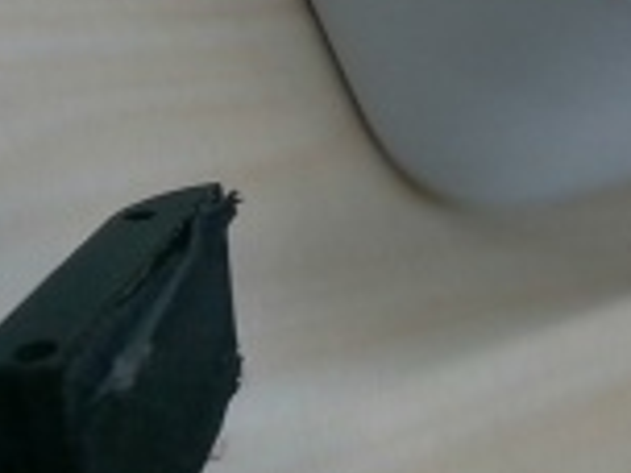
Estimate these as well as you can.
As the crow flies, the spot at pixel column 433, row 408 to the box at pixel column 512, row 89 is 2.5 inches.
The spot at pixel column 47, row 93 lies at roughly 7.0 inches from the camera.
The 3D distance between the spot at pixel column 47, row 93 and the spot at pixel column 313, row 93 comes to 2.1 inches.
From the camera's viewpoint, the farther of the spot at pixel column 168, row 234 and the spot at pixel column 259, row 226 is the spot at pixel column 259, row 226.
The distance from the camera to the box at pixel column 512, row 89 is 6.4 inches.
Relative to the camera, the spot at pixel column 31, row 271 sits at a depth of 6.3 inches.
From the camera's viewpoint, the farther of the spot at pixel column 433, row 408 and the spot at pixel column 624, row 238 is the spot at pixel column 624, row 238.
